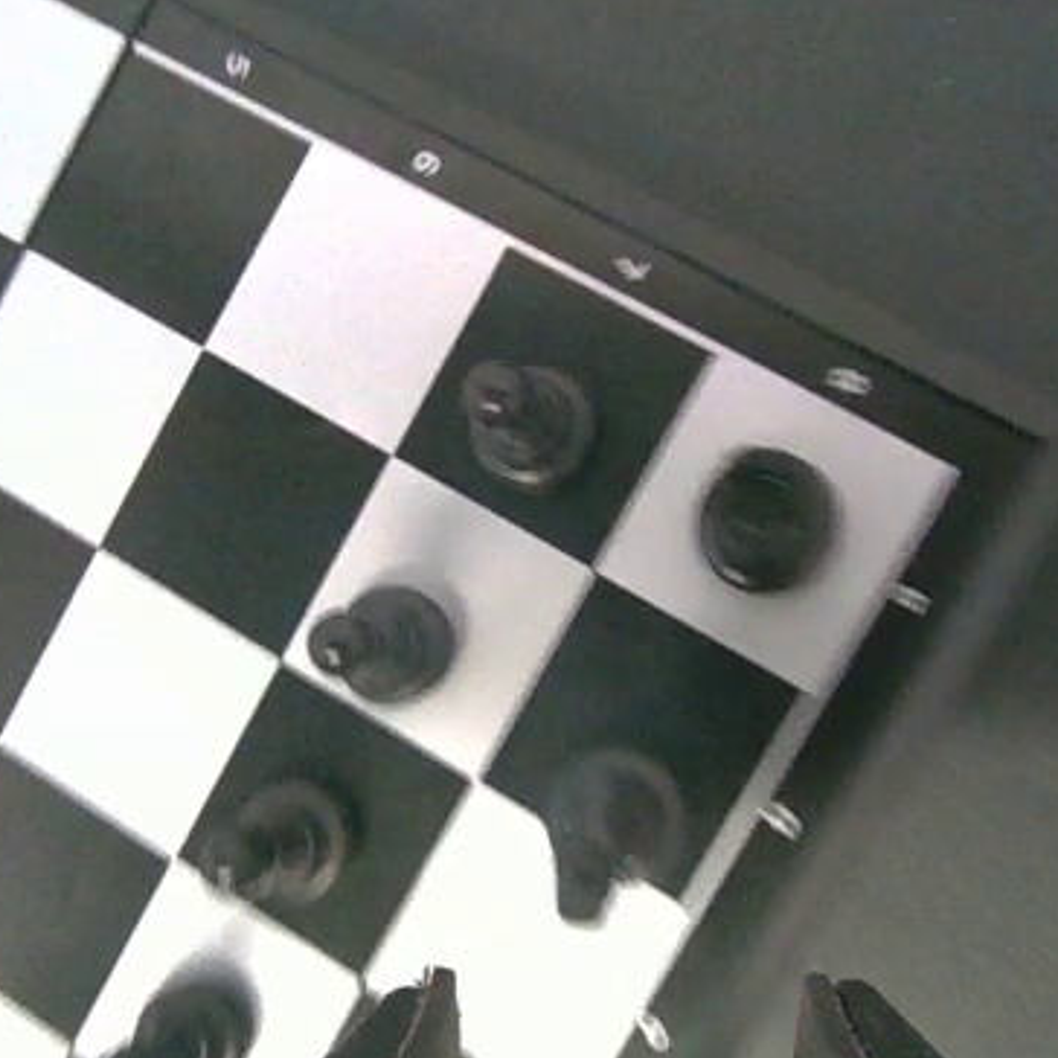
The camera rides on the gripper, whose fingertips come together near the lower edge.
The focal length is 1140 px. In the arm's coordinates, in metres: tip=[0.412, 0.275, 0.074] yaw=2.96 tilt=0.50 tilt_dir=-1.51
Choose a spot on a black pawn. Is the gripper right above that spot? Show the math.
Black pawn: pixel (390, 643)
Where the gripper would land: (679, 923)
Error right in the picture ≈ -0.032 m
Error up in the picture ≈ 0.036 m
Picture right, in the arm's axes = (cos(yaw), sin(yaw)) = (cos(2.96), sin(2.96)) = (-0.984, 0.181)
Picture up, in the arm's axes = (-sin(yaw), cos(yaw)) = (-0.181, -0.984)
Move = error right × picture right + error up × picture up = -0.032 × (-0.984, 0.181) + 0.036 × (-0.181, -0.984) = (0.025, -0.041) m
Goal = tip + move = (0.412, 0.275) + (0.025, -0.041) = (0.437, 0.234) m
Length of the move = √(0.025² + (-0.041)²) = 0.048 m
Lined up (within 0.02 m)? 0.048 ≥ 0.02, so no
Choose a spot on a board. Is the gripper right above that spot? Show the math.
Board: pixel (88, 318)
Where the gripper would land: (679, 923)
Error right in the picture ≈ -0.081 m
Error up in the picture ≈ 0.083 m
Picture right, in the arm's axes = (cos(yaw), sin(yaw)) = (cos(2.96), sin(2.96)) = (-0.984, 0.181)
Picture up, in the arm's axes = (-sin(yaw), cos(yaw)) = (-0.181, -0.984)
Move = error right × picture right + error up × picture up = -0.081 × (-0.984, 0.181) + 0.083 × (-0.181, -0.984) = (0.065, -0.096) m
Goal = tip + move = (0.412, 0.275) + (0.065, -0.096) = (0.477, 0.179) m
Length of the move = √(0.065² + (-0.096)²) = 0.116 m
Lined up (within 0.02 m)? 0.116 ≥ 0.02, so no
